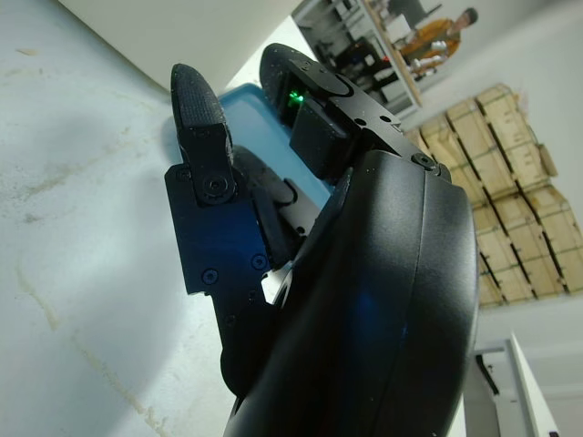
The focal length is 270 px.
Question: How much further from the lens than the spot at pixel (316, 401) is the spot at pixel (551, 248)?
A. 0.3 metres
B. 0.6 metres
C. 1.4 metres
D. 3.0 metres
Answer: D

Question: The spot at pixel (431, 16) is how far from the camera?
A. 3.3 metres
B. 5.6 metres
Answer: A

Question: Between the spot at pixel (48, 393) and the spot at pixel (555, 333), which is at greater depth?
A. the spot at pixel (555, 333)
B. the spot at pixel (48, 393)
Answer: A

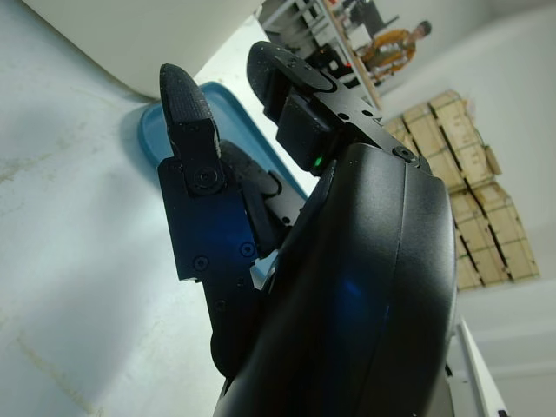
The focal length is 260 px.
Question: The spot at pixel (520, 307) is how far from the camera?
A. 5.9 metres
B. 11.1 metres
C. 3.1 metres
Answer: C

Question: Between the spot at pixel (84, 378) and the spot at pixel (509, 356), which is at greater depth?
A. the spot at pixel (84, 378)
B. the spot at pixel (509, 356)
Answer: B

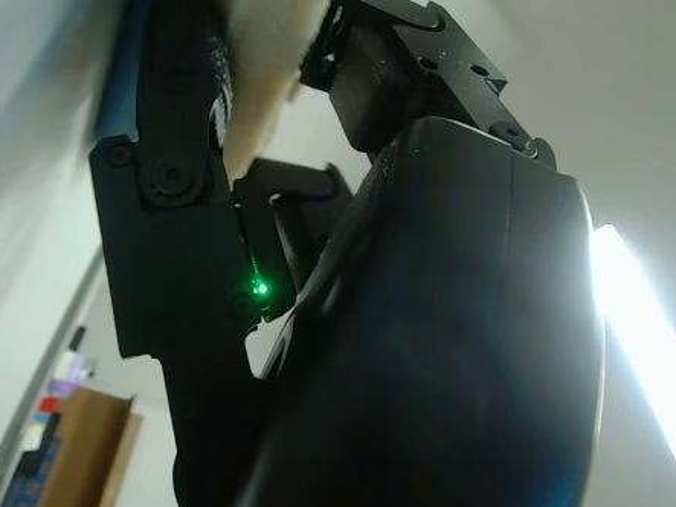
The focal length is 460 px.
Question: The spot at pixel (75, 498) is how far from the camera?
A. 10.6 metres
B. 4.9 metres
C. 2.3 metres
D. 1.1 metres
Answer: C

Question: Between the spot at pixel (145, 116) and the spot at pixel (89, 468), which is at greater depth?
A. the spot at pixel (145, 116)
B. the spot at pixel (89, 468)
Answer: B

